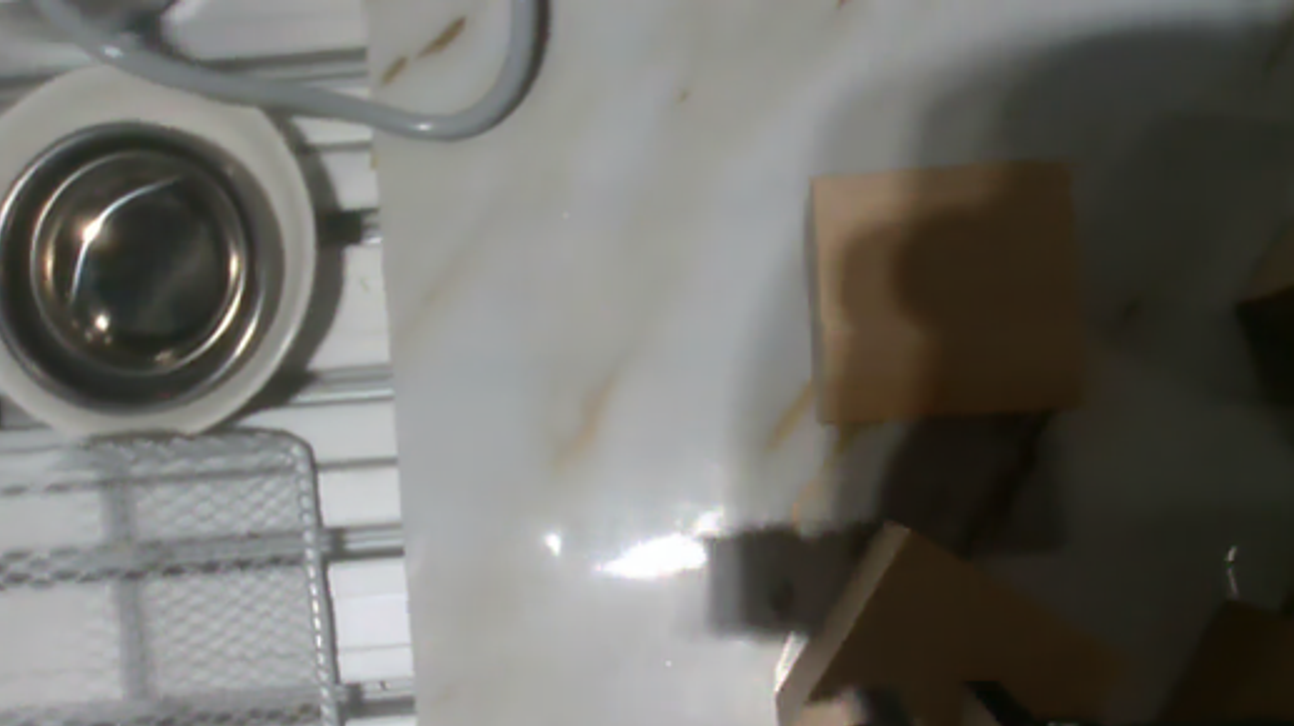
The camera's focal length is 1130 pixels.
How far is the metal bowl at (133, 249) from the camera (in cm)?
31.2
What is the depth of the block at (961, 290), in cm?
26.2
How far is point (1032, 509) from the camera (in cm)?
32.3
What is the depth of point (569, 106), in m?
0.326
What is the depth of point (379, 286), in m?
0.330
